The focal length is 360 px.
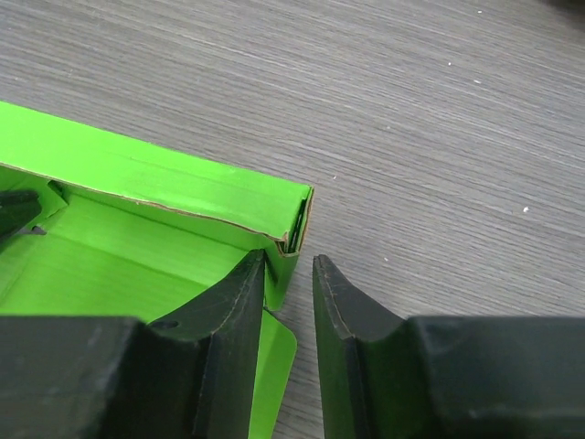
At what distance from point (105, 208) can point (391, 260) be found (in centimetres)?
15.2

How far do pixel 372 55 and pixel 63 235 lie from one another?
0.693 ft

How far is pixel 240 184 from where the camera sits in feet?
0.369

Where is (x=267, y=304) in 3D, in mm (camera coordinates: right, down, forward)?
(-13, 41, 174)

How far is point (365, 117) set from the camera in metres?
0.218

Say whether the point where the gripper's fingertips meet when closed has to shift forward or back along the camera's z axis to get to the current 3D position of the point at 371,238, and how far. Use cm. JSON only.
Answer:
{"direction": "forward", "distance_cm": 4.3}

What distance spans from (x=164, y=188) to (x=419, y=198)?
14.5cm

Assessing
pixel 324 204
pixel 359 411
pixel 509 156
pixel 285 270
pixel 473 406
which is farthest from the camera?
pixel 509 156

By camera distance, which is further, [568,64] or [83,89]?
[568,64]

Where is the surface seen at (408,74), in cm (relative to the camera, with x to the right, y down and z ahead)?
(7.4, -9.4, 23.2)

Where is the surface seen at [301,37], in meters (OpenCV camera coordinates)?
(0.005, -0.119, 0.234)

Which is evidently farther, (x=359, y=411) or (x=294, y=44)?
(x=294, y=44)

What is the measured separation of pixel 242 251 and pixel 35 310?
9.9 centimetres

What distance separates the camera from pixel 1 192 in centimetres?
15.0

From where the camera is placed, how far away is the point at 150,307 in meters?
0.171

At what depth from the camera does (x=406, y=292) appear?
18.4cm

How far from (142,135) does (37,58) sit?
0.085 meters

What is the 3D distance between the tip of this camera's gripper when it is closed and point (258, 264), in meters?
0.024

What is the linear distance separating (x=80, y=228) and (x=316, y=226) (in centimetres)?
12.1

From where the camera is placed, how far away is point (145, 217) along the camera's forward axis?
184mm

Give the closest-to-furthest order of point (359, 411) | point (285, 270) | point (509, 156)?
point (359, 411), point (285, 270), point (509, 156)

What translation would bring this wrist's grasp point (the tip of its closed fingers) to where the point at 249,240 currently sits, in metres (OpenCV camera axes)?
(-0.018, -0.008, 0.022)

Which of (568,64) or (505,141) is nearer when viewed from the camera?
(505,141)

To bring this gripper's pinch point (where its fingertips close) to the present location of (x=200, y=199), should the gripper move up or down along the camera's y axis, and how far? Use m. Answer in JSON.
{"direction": "up", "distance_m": 0.024}

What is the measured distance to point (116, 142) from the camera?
11.4 cm

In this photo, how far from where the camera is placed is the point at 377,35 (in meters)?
0.240

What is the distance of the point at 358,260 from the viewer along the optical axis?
0.617 feet
